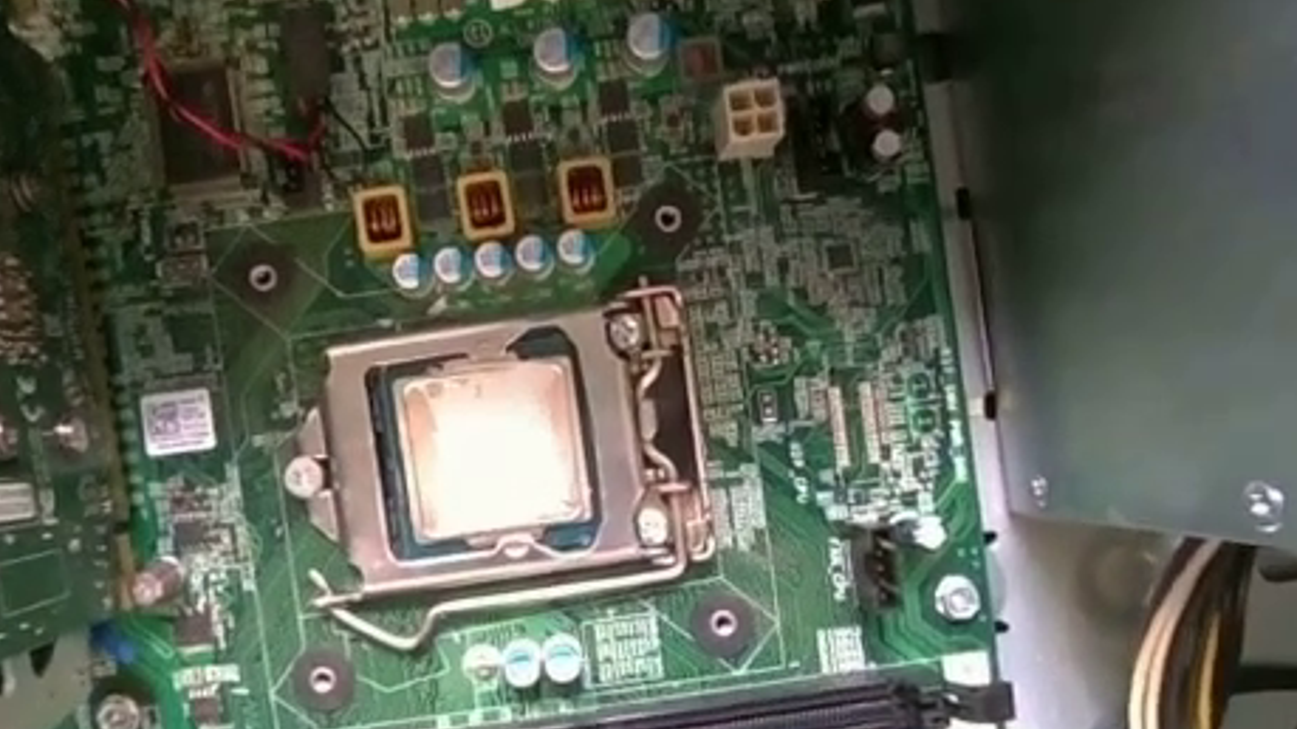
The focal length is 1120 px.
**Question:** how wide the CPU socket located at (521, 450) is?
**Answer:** 2.0 in

